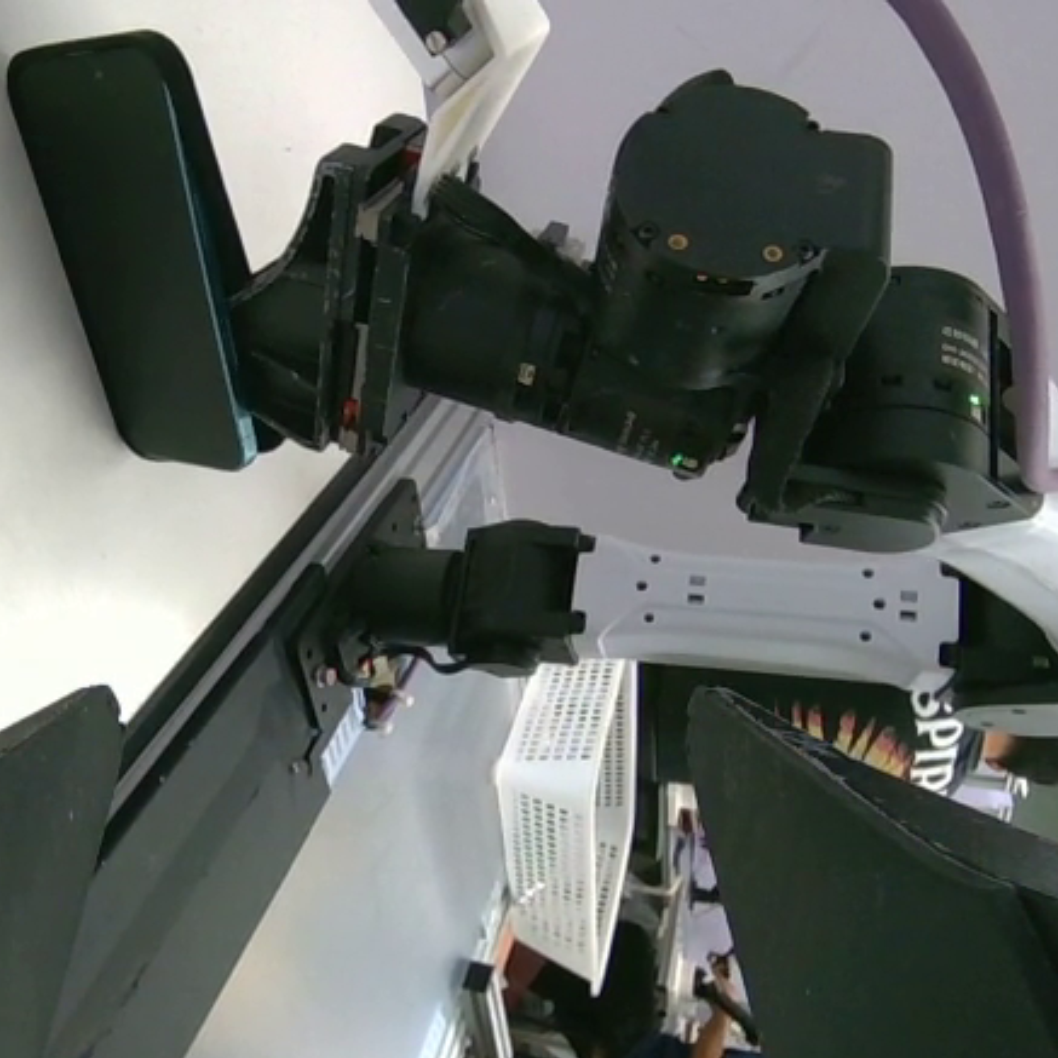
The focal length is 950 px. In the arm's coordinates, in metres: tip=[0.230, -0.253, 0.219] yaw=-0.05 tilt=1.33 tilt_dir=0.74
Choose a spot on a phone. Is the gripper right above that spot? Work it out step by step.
Phone: pixel (107, 110)
Going straight down, the gripper lands: left of the image
Offset right in the image ≈ 0.134 m
Offset up in the image ≈ 0.154 m
Image right, in the arm's axes = (cos(yaw), sin(yaw)) = (cos(-0.05), sin(-0.05)) = (0.999, -0.050)
Image up, in the arm's axes = (-sin(yaw), cos(yaw)) = (0.050, 0.999)
Move = offset right × image right + offset up × image up = 0.134 × (0.999, -0.050) + 0.154 × (0.050, 0.999) = (0.142, 0.147) m
Goal = tip + move = (0.230, -0.253) + (0.142, 0.147) = (0.372, -0.106) m
Length of the move = √(0.142² + 0.147²) = 0.204 m
Lined up (within 0.02 m)? 0.204 ≥ 0.02, so no
